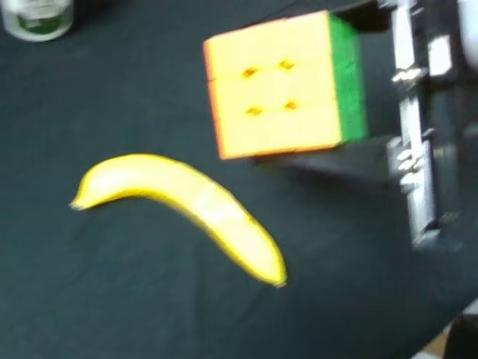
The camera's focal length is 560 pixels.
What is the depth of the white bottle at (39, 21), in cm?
49.6
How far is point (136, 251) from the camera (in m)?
0.486
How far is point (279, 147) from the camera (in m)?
0.268
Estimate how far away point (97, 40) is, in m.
0.527
